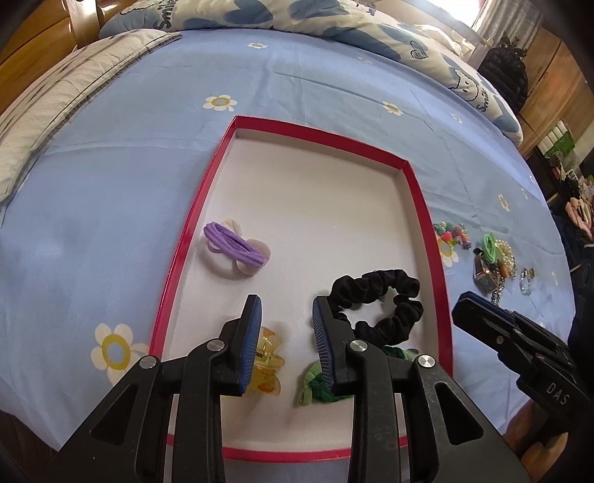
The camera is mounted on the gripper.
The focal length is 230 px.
Point to the red-rimmed white tray, then give the depth in centimetres.
Answer: (423,208), 20.8 centimeters
What's the camera's distance to the black scrunchie @ (379,303)? [centimetres]
Answer: 17.5 centimeters
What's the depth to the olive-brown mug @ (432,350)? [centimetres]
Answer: not in this picture
Say the depth of pixel (296,110). [centimetres]
Answer: 27.9 centimeters
Identify the one closer to the camera: pixel (95,191) or pixel (240,86).
Answer: pixel (95,191)
